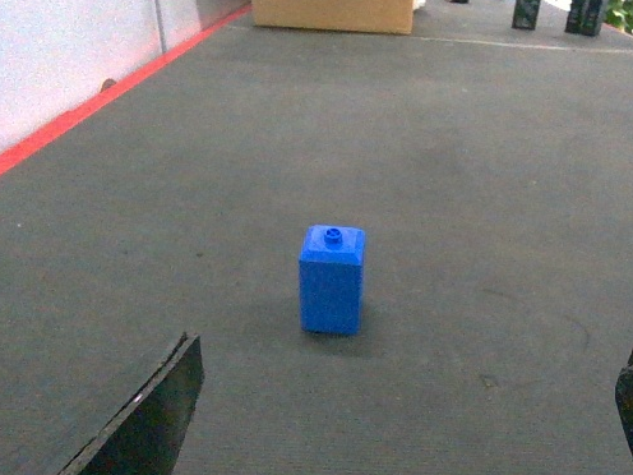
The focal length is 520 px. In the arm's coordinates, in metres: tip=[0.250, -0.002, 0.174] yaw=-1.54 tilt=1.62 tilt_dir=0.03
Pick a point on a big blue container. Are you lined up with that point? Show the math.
Big blue container: pixel (332, 256)
Spot straight below the gripper: below the image
Error right in the image ≈ -0.034 m
Error up in the image ≈ 0.233 m
Image right, in the arm's axes = (cos(yaw), sin(yaw)) = (cos(-1.54), sin(-1.54)) = (0.031, -1.000)
Image up, in the arm's axes = (-sin(yaw), cos(yaw)) = (1.000, 0.031)
Move = error right · image right + error up · image up = -0.034 · (0.031, -1.000) + 0.233 · (1.000, 0.031) = (0.232, 0.041) m
Target = tip + move = (0.250, -0.002) + (0.232, 0.041) = (0.482, 0.039) m
Length of the move = √(0.232² + 0.041²) = 0.236 m
Lined up (within 0.02 m)? 0.236 ≥ 0.02, so no
